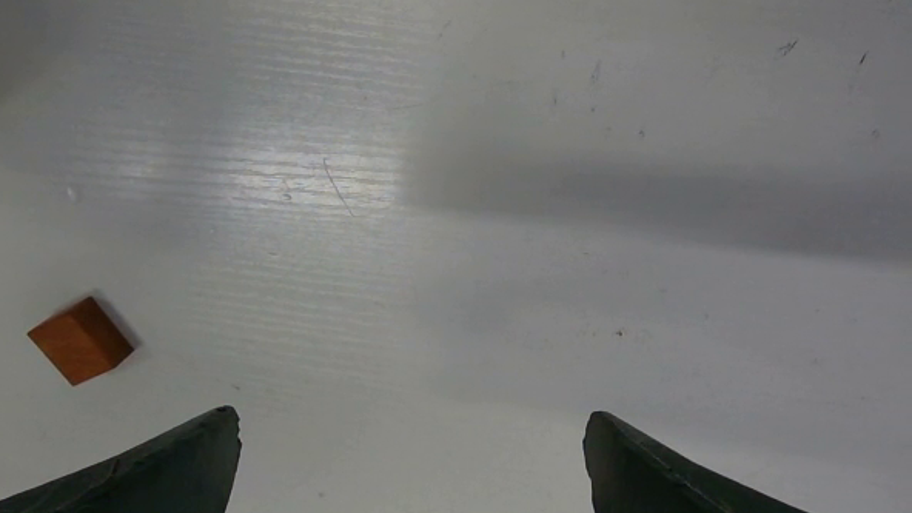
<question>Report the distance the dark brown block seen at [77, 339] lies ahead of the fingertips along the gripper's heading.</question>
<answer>Estimated 8.2 centimeters.</answer>
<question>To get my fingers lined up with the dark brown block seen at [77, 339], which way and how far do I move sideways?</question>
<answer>Looks like 14.4 centimeters left.</answer>
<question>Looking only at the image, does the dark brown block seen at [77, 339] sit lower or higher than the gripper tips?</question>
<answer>In the image, the dark brown block seen at [77, 339] appears higher than the gripper tips.</answer>
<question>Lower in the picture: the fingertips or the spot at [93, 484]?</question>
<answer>The spot at [93, 484] is lower in the picture.</answer>
